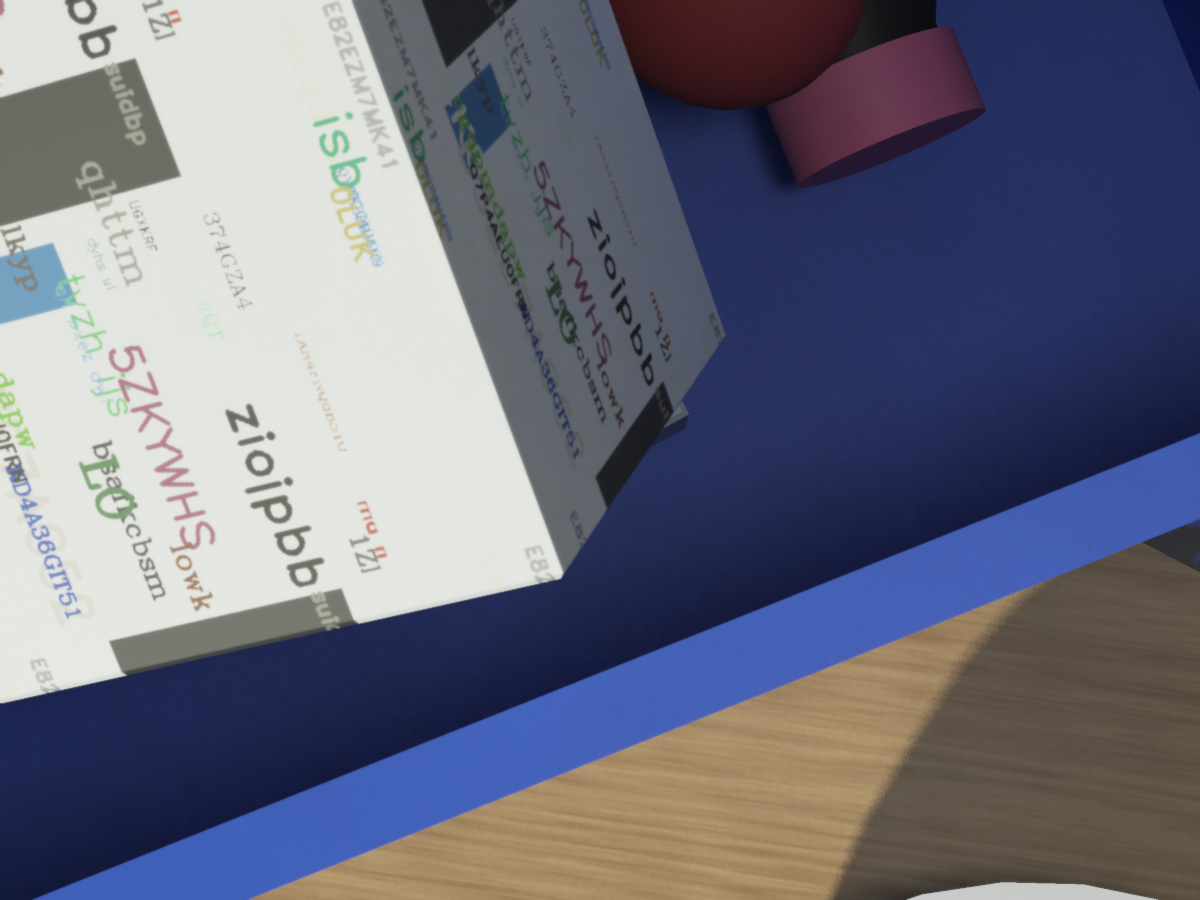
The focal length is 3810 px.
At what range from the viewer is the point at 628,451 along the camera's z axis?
1.390 ft

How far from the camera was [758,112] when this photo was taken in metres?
0.591

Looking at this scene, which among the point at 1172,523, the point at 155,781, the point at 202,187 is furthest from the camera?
the point at 155,781

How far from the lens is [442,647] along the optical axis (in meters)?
0.585

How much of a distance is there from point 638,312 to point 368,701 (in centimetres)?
16.3

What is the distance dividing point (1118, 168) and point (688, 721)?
0.200 m

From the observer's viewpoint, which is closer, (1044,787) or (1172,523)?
(1172,523)

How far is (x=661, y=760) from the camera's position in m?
0.588

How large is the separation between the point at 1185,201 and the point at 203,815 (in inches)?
7.03

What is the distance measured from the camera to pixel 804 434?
587 millimetres

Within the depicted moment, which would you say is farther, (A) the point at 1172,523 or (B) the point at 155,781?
(B) the point at 155,781

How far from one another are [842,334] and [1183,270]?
5.4cm

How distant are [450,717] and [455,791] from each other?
0.167m

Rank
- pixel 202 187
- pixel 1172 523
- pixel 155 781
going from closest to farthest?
pixel 202 187 → pixel 1172 523 → pixel 155 781

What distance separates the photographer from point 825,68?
1.726 feet

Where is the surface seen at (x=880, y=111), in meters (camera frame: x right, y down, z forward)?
(0.041, -0.049, 0.550)

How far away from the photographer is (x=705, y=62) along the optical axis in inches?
20.29

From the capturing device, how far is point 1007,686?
58.8cm

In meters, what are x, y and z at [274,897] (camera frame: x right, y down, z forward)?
(-0.050, 0.069, 0.586)

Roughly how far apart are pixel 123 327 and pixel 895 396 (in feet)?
0.687

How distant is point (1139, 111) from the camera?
0.591m

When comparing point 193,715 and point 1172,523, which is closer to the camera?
point 1172,523

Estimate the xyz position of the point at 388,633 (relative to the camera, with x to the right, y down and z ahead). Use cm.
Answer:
(-3.3, 2.8, 58.6)
